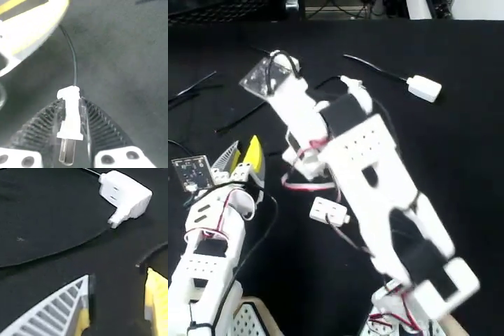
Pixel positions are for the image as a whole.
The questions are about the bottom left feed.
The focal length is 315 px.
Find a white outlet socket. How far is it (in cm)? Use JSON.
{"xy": [125, 194], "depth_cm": 31.1}
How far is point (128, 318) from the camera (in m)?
0.226
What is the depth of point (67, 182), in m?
0.330
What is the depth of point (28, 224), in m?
0.265
